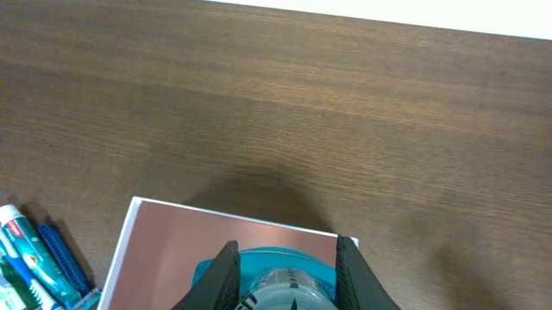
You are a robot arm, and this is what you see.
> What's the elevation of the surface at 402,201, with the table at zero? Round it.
0 inches
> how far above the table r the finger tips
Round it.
9 inches
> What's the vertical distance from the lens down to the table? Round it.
13 inches
